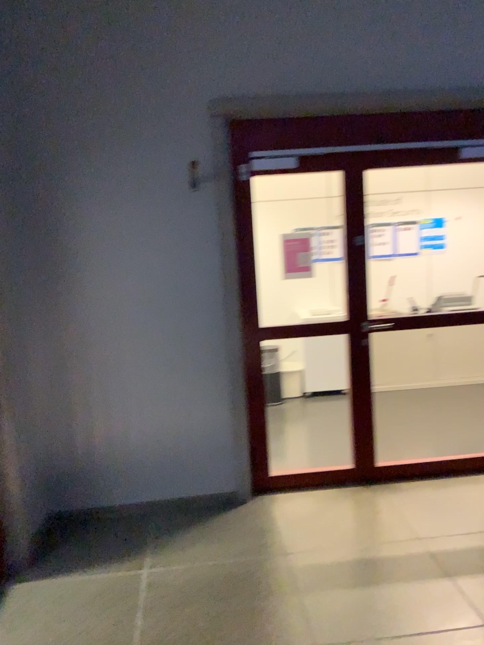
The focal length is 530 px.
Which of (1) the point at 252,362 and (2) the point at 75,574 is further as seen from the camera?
(1) the point at 252,362

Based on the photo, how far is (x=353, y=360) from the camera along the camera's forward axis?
3.51 m

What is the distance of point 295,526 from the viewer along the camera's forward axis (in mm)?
3072

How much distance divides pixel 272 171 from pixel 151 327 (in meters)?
1.21

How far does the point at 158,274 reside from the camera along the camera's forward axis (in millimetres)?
3238

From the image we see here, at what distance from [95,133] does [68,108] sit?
0.67 ft

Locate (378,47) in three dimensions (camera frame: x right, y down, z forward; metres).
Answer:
(0.83, -1.61, 3.21)

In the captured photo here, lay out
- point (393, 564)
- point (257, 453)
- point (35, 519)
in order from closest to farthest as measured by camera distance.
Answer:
point (393, 564), point (35, 519), point (257, 453)

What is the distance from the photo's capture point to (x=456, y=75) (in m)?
3.27

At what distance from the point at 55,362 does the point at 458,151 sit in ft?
9.32

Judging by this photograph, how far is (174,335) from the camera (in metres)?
3.28

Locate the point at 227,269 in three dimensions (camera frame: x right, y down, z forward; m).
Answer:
(-0.09, -0.28, 3.27)

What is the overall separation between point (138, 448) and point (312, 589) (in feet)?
4.49

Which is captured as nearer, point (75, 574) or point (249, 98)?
point (75, 574)

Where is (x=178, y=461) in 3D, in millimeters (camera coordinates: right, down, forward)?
(-391, 921, 3377)

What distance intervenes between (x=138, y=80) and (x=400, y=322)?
2.20m

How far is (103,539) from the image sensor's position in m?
3.07

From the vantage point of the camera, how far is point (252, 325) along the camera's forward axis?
134 inches

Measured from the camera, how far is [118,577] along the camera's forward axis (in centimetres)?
268

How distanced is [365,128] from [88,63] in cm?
170

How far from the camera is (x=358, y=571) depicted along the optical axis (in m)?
2.60

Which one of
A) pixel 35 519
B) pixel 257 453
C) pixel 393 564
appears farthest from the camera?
pixel 257 453

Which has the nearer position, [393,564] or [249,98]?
[393,564]
